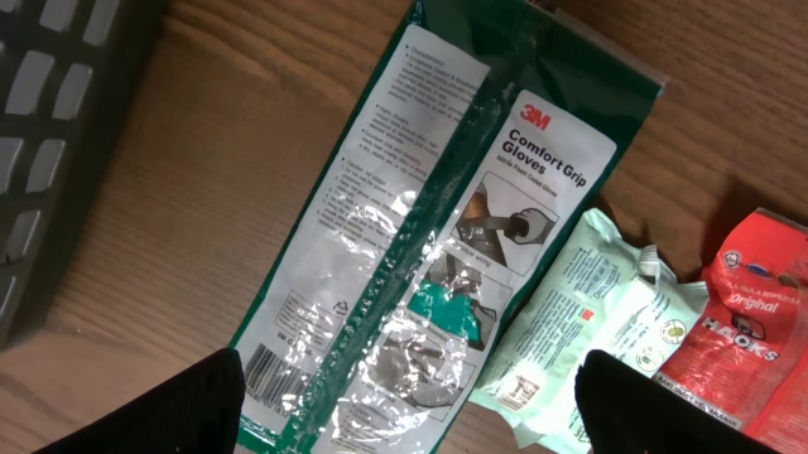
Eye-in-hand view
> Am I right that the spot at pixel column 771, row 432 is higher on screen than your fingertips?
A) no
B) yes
A) no
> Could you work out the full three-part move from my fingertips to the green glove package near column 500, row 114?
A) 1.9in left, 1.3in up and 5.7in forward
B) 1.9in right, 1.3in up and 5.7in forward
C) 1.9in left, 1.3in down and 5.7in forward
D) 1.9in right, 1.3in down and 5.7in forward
B) 1.9in right, 1.3in up and 5.7in forward
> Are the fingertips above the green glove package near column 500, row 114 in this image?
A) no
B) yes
A) no
